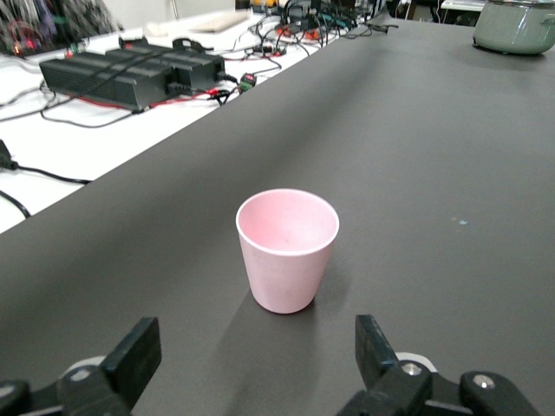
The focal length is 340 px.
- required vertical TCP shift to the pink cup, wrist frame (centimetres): up 4
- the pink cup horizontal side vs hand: right
